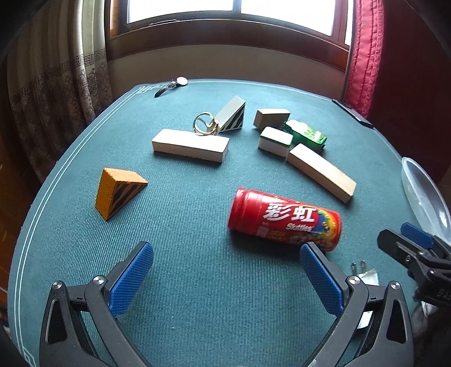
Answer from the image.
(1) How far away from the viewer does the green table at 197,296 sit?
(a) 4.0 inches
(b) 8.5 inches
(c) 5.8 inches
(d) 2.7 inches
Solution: (a)
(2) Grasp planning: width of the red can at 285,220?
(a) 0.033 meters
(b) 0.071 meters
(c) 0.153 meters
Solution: (a)
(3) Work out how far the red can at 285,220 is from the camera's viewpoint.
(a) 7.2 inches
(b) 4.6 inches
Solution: (b)
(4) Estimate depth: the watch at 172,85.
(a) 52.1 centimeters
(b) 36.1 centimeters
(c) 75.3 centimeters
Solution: (b)
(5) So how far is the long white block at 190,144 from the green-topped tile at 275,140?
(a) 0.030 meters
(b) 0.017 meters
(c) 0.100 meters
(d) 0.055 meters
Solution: (c)
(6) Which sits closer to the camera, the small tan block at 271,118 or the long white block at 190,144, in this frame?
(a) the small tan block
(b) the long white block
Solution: (b)
